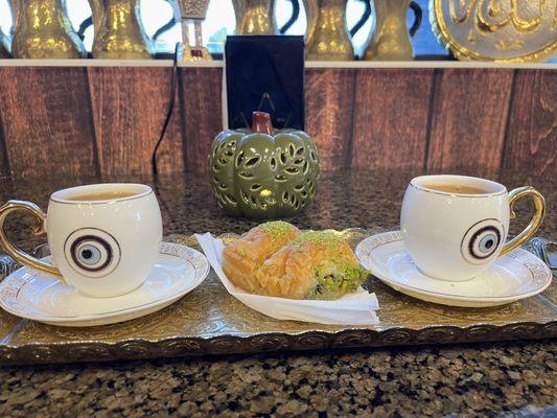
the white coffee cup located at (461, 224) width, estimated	8 centimetres
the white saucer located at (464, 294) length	14 centimetres
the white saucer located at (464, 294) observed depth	43 centimetres
